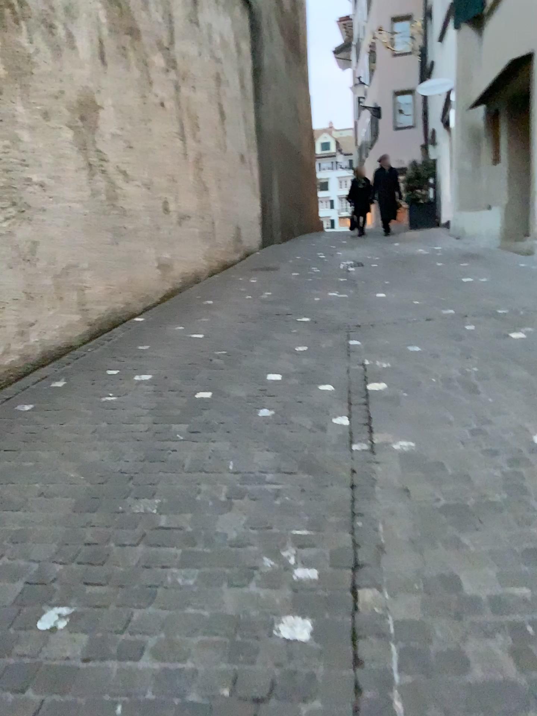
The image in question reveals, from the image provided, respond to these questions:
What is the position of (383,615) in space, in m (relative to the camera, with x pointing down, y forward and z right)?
(0.75, 1.67, 0.33)

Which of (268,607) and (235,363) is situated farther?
(235,363)

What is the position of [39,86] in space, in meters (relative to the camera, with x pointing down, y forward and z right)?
(-1.92, 4.32, -1.66)

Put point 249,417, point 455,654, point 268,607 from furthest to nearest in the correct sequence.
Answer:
point 249,417
point 268,607
point 455,654

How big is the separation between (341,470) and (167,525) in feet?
2.60

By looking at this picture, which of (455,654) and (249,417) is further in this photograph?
(249,417)

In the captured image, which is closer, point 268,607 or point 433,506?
point 268,607

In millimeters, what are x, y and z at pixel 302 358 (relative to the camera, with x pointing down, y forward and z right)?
(55, 4129, 242)

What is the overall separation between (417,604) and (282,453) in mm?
1123

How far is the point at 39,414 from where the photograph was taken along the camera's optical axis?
3.37m

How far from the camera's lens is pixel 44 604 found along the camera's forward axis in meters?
1.78

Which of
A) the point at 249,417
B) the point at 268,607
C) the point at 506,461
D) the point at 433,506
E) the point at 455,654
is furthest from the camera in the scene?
the point at 249,417

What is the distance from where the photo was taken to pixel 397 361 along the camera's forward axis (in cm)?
393

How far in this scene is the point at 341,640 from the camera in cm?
160

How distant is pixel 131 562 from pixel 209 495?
1.59ft

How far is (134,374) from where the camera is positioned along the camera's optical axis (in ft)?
13.0

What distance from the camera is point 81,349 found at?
4684mm

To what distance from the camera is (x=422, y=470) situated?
2.48 m

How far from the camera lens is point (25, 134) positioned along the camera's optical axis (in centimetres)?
412

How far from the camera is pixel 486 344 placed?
4090 millimetres

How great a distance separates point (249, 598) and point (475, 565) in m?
0.71

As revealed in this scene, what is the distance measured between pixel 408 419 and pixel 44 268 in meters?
2.82

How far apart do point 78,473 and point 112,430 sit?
0.46 meters
